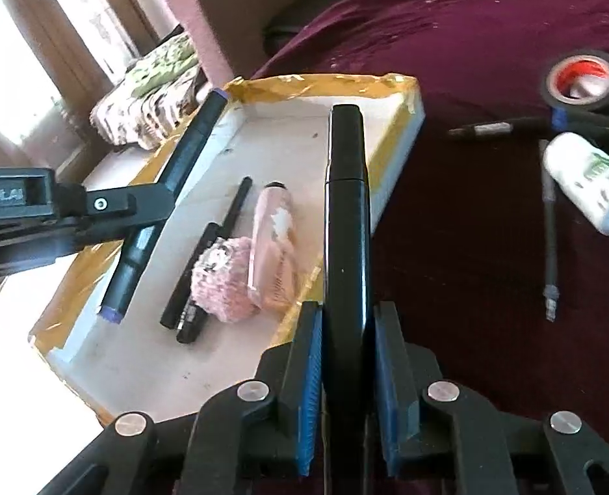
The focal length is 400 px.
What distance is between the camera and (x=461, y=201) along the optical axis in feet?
0.73

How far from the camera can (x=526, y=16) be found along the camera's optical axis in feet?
1.08

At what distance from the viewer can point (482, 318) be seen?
17.6cm

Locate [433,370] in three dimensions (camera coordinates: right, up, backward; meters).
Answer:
(0.030, -0.030, -0.089)

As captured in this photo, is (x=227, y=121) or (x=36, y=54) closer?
(x=227, y=121)

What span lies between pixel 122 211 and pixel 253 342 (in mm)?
99

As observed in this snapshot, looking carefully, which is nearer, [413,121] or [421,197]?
[421,197]

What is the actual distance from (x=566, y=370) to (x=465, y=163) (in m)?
0.15

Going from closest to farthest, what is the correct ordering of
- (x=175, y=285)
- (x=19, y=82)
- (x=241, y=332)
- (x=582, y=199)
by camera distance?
(x=582, y=199) < (x=241, y=332) < (x=175, y=285) < (x=19, y=82)

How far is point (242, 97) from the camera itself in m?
0.36

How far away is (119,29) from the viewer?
263.7cm

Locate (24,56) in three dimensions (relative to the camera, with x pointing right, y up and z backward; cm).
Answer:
(-211.4, 131.6, -216.9)

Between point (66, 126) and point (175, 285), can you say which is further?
point (66, 126)

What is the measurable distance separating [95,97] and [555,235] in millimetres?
3266

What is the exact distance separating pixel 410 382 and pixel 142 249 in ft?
0.46

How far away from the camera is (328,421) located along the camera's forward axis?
0.338 ft

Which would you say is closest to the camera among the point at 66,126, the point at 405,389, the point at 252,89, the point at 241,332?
the point at 405,389

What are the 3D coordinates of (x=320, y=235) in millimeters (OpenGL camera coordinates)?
(10, 8, -251)

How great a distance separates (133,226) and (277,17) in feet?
4.85

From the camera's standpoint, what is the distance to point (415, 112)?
0.27 m

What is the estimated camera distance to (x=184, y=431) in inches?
2.99

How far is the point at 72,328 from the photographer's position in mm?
260

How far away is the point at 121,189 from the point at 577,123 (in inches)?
9.43
